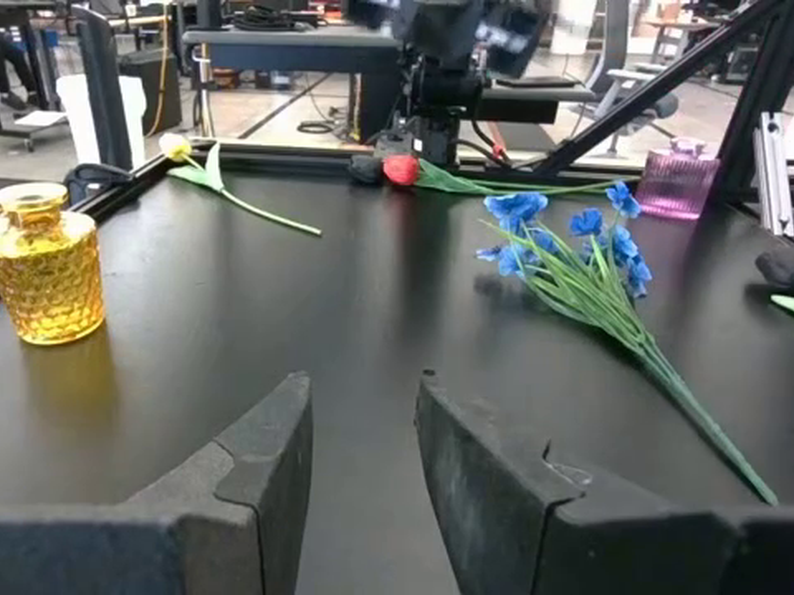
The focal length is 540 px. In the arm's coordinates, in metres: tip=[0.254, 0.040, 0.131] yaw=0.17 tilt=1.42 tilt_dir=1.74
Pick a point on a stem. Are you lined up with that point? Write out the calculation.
Stem: at (650, 354)
Going straight down, the gripper lands: below the picture
Gap right in the picture: about 0.218 m
Gap up in the picture: about 0.217 m
Picture right, in the arm's axes = (cos(yaw), sin(yaw)) = (cos(0.17), sin(0.17)) = (0.986, 0.169)
Picture up, in the arm's axes = (-sin(yaw), cos(yaw)) = (-0.169, 0.986)
Move = gap right * picture right + gap up * picture up = 0.218 * (0.986, 0.169) + 0.217 * (-0.169, 0.986) = (0.178, 0.251) m
Target = tip + move = (0.254, 0.040) + (0.178, 0.251) = (0.432, 0.291) m
Distance to move = sqrt(0.178^2 + 0.251^2) = 0.308 m
Lined up (within 0.02 m)? 0.308 >= 0.02, so no
